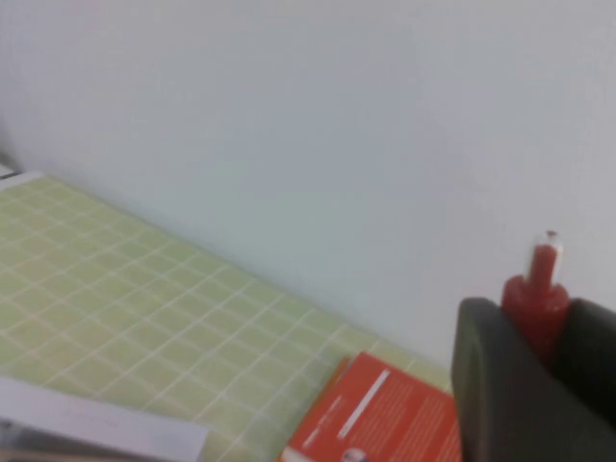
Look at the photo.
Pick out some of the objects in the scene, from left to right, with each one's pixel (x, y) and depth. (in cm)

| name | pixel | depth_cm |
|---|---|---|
| white box | [32, 417] | 51.8 |
| red box | [375, 411] | 58.1 |

